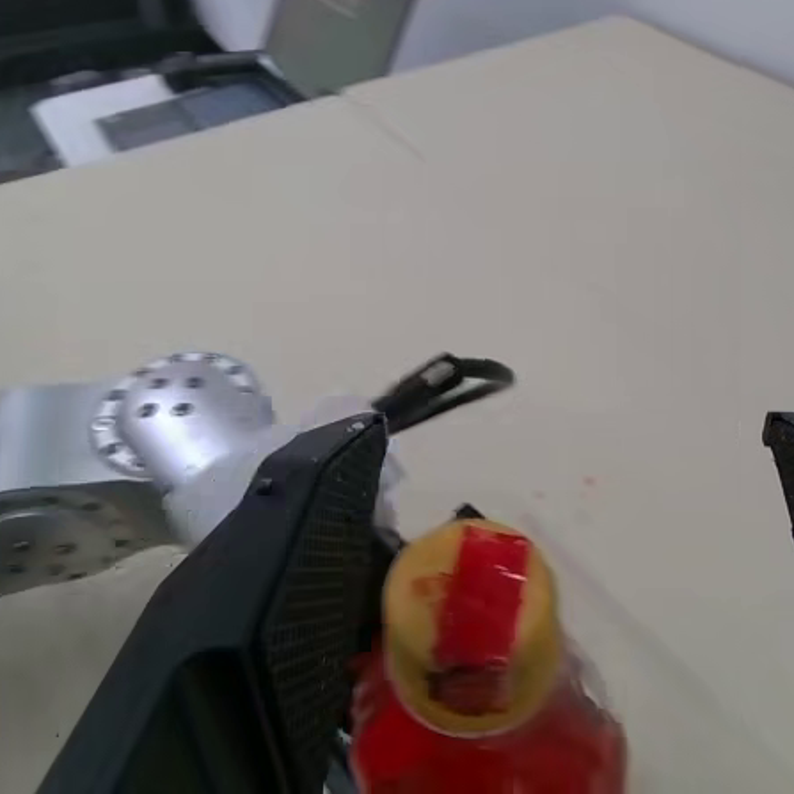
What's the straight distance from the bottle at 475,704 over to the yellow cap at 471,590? about 1.8cm
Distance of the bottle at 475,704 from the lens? about 11.3cm
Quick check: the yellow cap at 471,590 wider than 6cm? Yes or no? no
